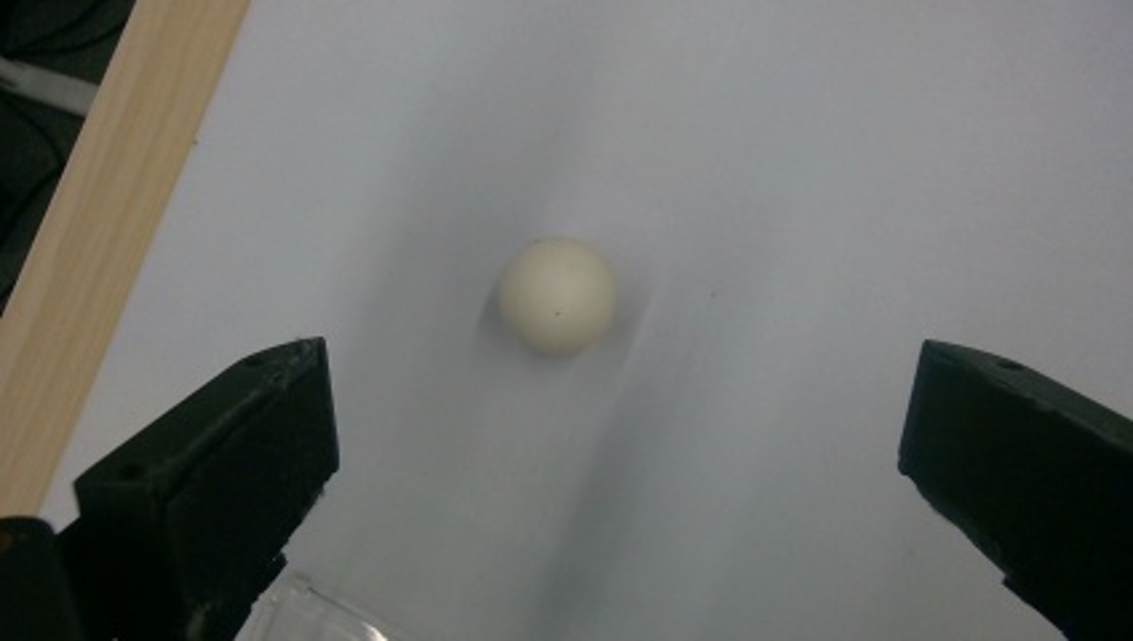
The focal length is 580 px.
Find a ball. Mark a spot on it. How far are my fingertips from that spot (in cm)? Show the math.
Where the fingertips would meet: pixel (616, 359), depth ≈ 11.4 cm
Ball: pixel (557, 295), depth ≈ 18.6 cm
Forward = object depth - fingertip depth = 18.6 - 11.4 = 7.2 cm
Right of the fingertips ≈ -1.3 cm
Down from the fingertips ≈ -1.6 cm
Straight-line distance = √(forward² + right² + down²) = √(7.2² + (-1.3)² + (-1.6)²) = 7.5 cm
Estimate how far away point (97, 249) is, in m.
0.29
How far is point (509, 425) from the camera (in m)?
0.22
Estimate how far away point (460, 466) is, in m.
0.22
